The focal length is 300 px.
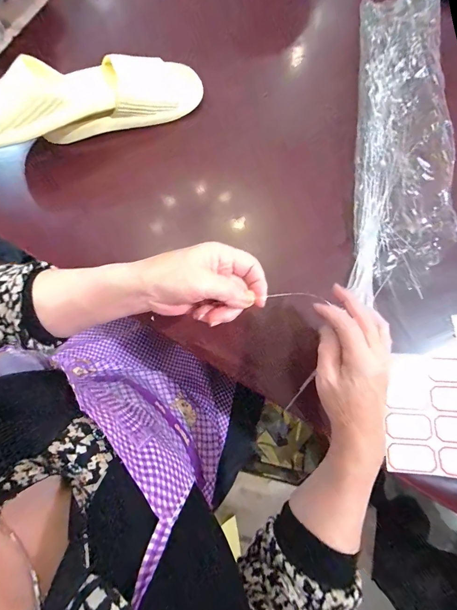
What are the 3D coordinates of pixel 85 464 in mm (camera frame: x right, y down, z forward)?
(-112, 123, 236)

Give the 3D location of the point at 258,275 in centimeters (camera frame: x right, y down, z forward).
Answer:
(2.7, -2.9, 27.8)

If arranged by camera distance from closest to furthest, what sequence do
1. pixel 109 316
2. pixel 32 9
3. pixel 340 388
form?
pixel 340 388 < pixel 109 316 < pixel 32 9

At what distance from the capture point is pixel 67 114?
389mm

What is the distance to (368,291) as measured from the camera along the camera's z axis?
390 mm

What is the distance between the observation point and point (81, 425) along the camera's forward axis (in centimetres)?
25.3

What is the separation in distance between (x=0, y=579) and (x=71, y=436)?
101 mm

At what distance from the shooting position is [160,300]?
27.0 cm

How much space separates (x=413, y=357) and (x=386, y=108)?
367mm

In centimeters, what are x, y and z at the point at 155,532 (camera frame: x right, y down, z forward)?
(-5.3, 16.2, 21.9)

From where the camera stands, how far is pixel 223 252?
0.272m

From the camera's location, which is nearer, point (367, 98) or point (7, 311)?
point (7, 311)

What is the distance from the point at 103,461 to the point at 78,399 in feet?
0.177

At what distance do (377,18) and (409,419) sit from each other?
0.624m

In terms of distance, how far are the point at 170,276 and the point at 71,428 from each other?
14.9cm

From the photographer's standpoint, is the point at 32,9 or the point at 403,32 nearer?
the point at 403,32

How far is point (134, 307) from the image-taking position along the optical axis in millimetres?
288

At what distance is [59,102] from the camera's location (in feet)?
1.233

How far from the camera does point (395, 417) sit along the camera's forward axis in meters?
0.374

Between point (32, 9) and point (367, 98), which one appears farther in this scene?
point (32, 9)

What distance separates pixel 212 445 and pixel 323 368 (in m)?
0.318

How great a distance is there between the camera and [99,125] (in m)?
0.434

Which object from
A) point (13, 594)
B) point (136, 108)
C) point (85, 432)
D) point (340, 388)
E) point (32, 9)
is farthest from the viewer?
point (32, 9)
